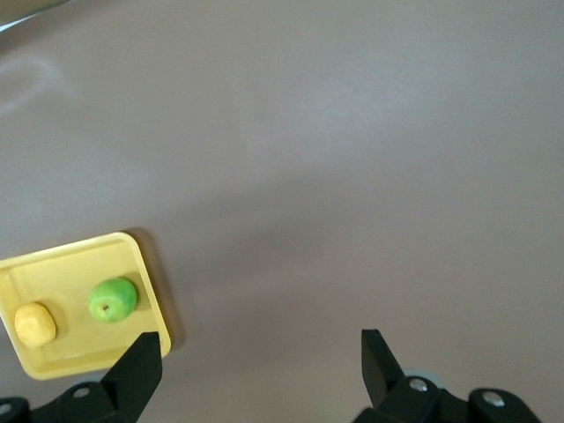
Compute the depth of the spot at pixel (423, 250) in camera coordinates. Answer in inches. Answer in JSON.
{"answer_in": 23.8}
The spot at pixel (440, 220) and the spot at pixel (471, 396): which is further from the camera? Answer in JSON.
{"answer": "spot at pixel (440, 220)"}
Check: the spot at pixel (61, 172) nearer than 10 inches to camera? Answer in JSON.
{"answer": false}
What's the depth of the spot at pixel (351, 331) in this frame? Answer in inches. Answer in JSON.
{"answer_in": 25.6}
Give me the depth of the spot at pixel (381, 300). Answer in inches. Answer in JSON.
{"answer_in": 24.9}
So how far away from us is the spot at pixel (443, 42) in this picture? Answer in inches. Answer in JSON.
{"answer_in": 21.1}
